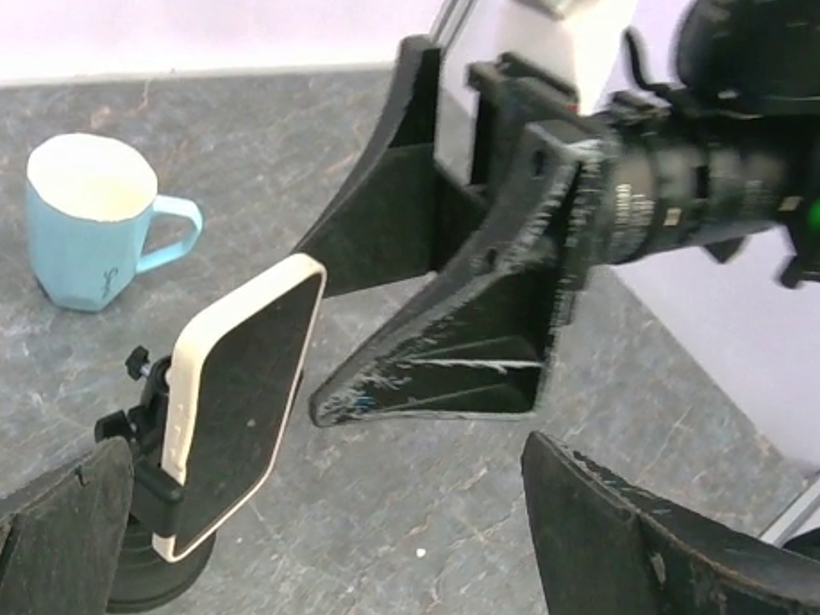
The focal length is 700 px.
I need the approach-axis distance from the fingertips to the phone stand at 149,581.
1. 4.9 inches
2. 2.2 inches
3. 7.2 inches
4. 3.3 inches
4
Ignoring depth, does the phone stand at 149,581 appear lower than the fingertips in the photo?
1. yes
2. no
1
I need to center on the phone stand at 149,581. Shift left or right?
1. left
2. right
1
